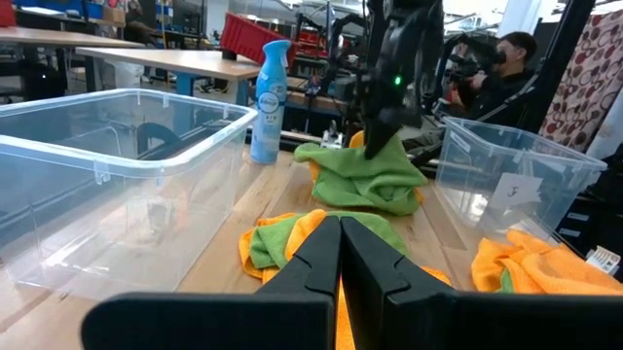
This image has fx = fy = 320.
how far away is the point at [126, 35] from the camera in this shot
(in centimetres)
Maybe 331.9cm.
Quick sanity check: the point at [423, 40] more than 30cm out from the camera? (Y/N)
Y.
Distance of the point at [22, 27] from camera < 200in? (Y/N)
Y.
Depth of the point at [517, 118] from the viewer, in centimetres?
68.7cm from the camera.
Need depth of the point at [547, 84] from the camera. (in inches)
Roughly 25.4in from the viewpoint.
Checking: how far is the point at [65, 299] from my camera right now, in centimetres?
Looks like 27.4cm.
